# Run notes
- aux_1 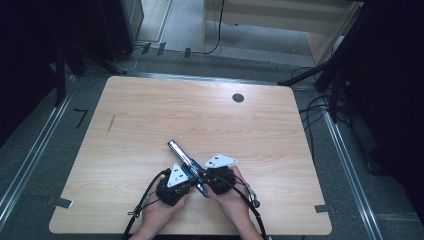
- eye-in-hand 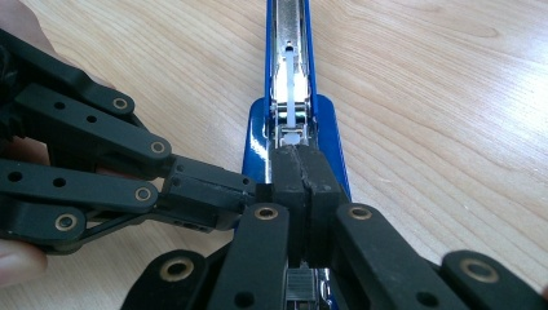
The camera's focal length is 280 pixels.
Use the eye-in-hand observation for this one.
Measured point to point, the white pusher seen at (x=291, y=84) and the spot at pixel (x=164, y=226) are 0.096 m apart.
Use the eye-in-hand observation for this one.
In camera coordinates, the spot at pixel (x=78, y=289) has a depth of 0.133 m.
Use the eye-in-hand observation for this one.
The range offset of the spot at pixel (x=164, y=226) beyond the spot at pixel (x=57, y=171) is 0.061 m.
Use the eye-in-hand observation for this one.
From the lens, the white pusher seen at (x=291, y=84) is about 0.133 m away.
